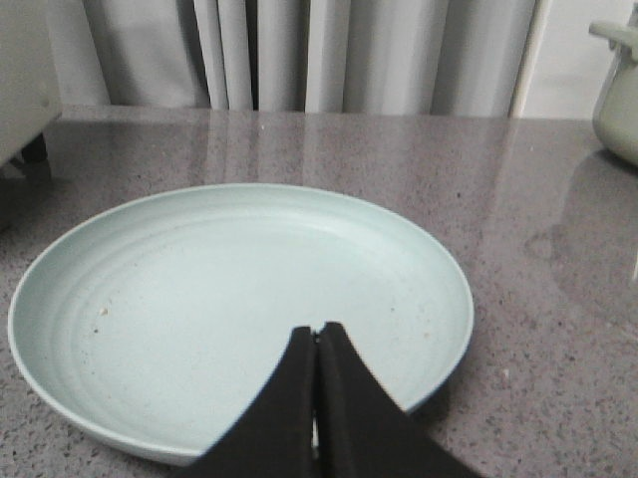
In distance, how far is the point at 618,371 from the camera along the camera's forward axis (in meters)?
0.23

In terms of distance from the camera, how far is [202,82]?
1.922ft

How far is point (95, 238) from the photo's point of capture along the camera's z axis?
26.1 centimetres

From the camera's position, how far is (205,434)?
182mm

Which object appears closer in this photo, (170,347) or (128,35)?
(170,347)

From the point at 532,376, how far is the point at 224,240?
0.18 m

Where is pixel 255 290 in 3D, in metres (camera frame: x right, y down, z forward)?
(-0.036, 0.033, 0.260)

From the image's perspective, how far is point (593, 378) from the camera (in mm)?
222

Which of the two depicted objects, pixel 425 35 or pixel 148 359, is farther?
pixel 425 35

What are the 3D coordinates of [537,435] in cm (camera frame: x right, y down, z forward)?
(8.5, 8.2, 19.4)

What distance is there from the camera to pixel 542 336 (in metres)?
0.25

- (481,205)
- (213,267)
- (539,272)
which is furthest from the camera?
(481,205)

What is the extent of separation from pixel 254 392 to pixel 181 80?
1.559 feet

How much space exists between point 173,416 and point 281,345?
56 mm

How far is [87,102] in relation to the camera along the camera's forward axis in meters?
0.57

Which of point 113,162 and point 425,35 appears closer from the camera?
point 113,162

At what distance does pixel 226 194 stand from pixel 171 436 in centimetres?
16.8

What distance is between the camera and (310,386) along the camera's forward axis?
0.09 meters

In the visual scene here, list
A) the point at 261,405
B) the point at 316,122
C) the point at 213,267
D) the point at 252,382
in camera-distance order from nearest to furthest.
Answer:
the point at 261,405, the point at 252,382, the point at 213,267, the point at 316,122

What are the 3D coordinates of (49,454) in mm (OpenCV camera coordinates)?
(-97, 80, 174)

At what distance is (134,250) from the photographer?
0.28 meters

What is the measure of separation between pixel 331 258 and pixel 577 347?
0.444ft

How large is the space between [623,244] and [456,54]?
0.33m
